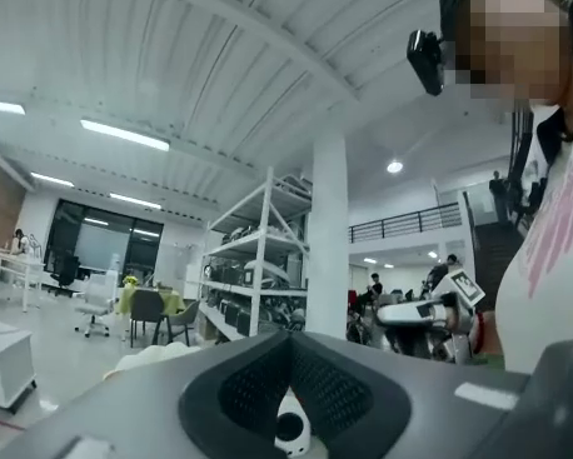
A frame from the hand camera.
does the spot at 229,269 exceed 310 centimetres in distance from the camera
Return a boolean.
False
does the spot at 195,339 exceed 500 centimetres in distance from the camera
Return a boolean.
False
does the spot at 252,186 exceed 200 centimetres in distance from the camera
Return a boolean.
True
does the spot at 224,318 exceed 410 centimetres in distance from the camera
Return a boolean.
False
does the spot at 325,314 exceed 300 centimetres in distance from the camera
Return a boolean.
False
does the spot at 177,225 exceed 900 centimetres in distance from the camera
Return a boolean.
False
